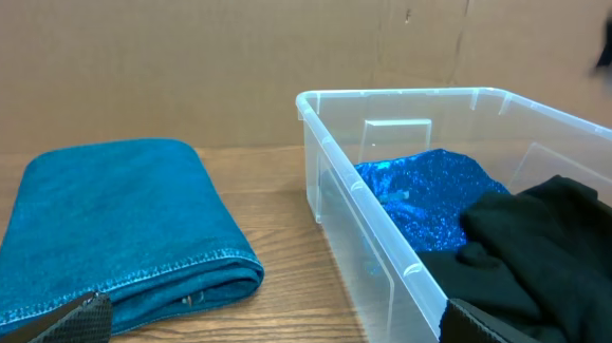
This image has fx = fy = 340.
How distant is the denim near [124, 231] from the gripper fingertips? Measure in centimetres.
The fingertips are 25.2 cm from the denim near [124, 231].
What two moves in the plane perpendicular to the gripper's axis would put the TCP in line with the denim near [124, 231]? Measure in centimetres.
The in-plane displacement from the gripper axis to the denim near [124, 231] amounts to 13.6 cm left and 9.6 cm down.
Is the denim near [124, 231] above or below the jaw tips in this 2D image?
In the 2D image, the denim near [124, 231] is above the jaw tips.
